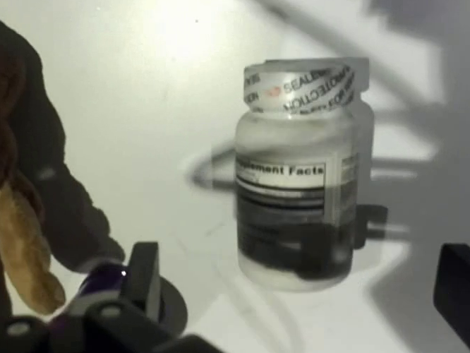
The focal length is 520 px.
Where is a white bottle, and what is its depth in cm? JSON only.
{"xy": [295, 135], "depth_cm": 17.5}
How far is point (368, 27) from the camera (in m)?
0.201
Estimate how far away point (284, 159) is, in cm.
17.7
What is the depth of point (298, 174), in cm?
17.6
